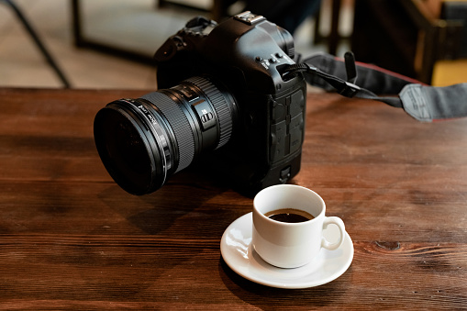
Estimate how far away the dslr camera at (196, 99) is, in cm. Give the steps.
Opposite edges: (94, 117), (304, 116)
Actual span: about 28.3 cm
Span in the image = sqrt((304 - 94)^2 + (117 - 116)^2) = 210 px
Focal length: about 590 px
Depth = focal length * actual span / span in the image = 590 * 28.3 / 210 = 79.5 cm
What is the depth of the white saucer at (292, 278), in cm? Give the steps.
Opposite edges: (220, 242), (352, 261)
Actual span: about 15.1 cm
Span in the image = sqrt((352 - 220)^2 + (261 - 242)^2) = 133 px
Depth = focal length * actual span / span in the image = 590 * 15.1 / 133 = 67.0 cm
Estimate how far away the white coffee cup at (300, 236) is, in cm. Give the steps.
Opposite edges: (252, 226), (344, 226)
Actual span: about 10.3 cm
Span in the image = 344 - 252 = 92 px
Depth = focal length * actual span / span in the image = 590 * 10.3 / 92 = 66.1 cm
